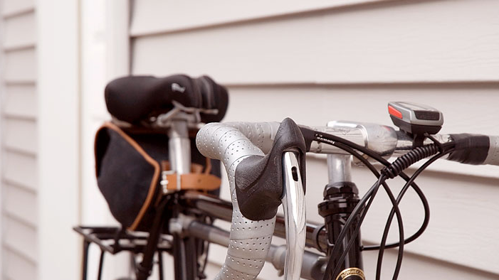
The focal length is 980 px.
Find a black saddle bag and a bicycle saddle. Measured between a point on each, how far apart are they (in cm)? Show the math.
Black saddle bag: at (137, 172), depth: about 123.2 cm
Bicycle saddle: at (163, 96), depth: about 119.6 cm
Difference in the image plane: about 10.1 cm
Depth difference = 123.2 - 119.6 = 3.6 cm
Straight-line distance = sqrt(difference in the image plane^2 + depth difference^2) = sqrt(10.1^2 + 3.6^2) = 10.7 cm
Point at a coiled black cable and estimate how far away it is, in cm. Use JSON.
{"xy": [409, 160], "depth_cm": 84.4}
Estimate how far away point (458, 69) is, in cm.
110.4
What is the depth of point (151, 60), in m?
1.77
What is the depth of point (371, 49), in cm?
121.9
